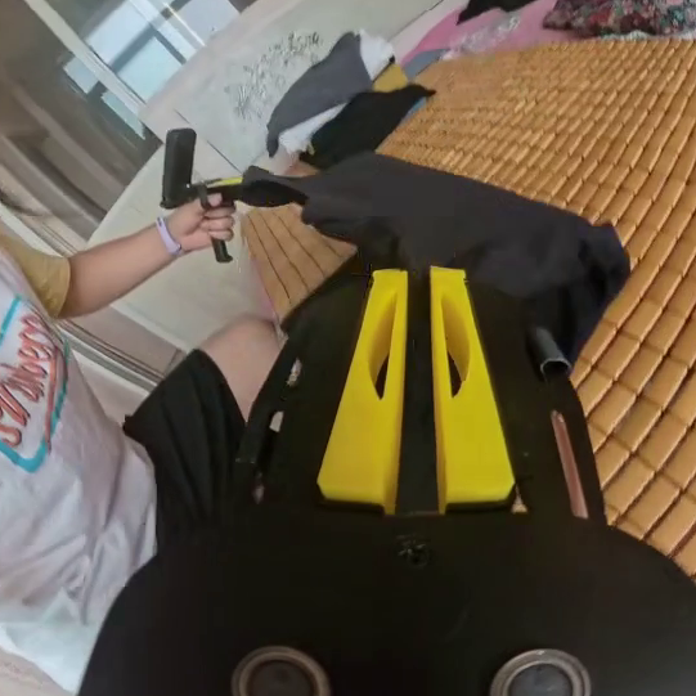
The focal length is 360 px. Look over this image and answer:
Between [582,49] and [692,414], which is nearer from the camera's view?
[692,414]

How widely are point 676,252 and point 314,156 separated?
77.1cm

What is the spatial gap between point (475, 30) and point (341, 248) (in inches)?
36.61

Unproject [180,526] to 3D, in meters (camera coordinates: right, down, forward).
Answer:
(-0.217, 0.233, 0.426)

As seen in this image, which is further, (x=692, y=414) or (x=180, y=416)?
(x=180, y=416)

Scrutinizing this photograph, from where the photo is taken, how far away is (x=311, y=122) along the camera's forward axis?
2.324 feet

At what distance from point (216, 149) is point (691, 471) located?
51.85 inches

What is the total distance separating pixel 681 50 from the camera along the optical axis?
0.253 metres

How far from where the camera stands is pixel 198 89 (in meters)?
0.933

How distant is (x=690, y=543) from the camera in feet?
0.481

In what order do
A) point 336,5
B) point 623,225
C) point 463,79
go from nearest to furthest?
point 623,225
point 463,79
point 336,5

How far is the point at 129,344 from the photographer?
1.542 meters

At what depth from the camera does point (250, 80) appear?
0.953m

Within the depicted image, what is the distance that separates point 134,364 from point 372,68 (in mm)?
1532

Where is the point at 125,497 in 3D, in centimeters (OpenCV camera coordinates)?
(-27.2, 18.9, 39.2)

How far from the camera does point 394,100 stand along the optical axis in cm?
67.4

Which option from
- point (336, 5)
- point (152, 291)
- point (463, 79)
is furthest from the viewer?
point (152, 291)

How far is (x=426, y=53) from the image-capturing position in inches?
34.93

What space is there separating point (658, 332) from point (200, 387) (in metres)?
0.582

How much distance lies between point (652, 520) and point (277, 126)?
93.3 centimetres

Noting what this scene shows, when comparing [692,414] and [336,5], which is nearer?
[692,414]

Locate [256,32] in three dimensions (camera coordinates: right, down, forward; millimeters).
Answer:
(-355, -988, 877)

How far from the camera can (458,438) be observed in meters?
0.069
